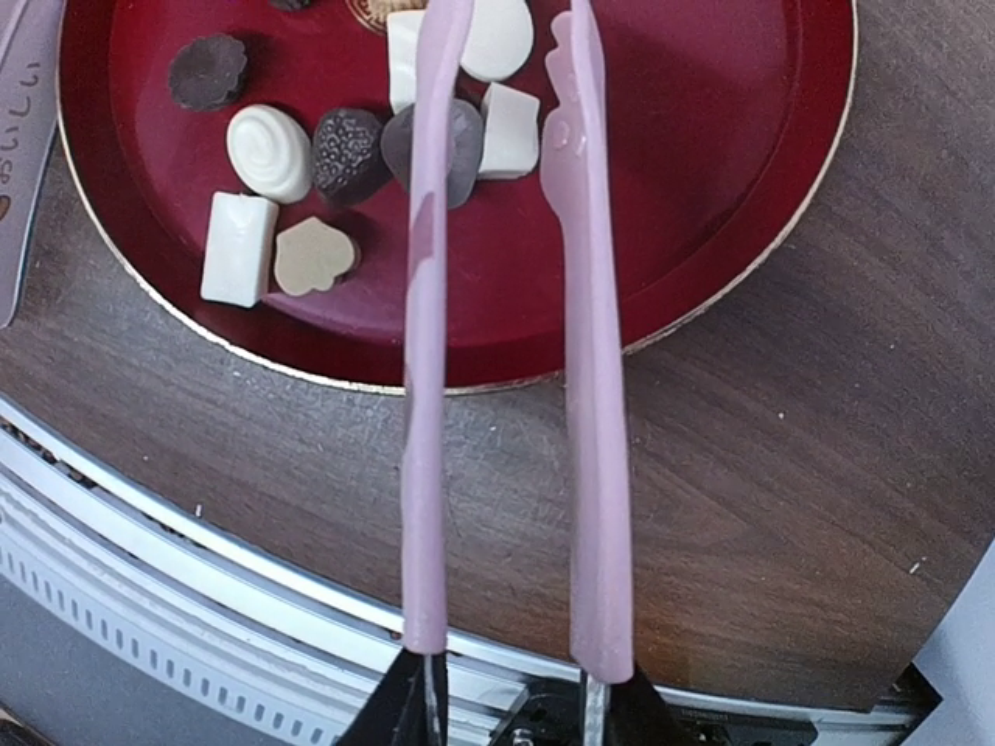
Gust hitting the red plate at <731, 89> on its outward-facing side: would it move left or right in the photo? left
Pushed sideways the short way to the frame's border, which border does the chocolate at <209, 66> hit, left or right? left
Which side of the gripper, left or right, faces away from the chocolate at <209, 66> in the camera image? right
